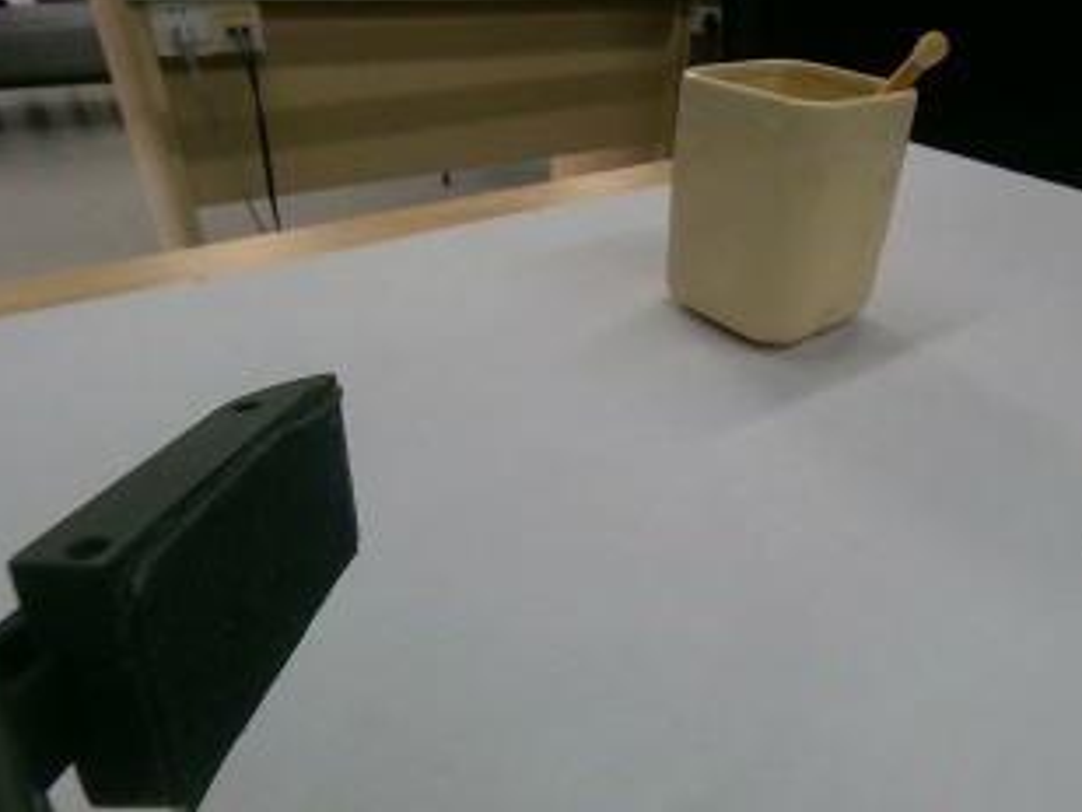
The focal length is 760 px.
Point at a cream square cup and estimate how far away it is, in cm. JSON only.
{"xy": [789, 134], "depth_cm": 29.8}
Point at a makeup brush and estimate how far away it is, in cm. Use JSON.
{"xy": [901, 75], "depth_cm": 33.0}
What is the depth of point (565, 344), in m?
0.347
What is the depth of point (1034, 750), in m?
0.190
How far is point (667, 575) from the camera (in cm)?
23.3
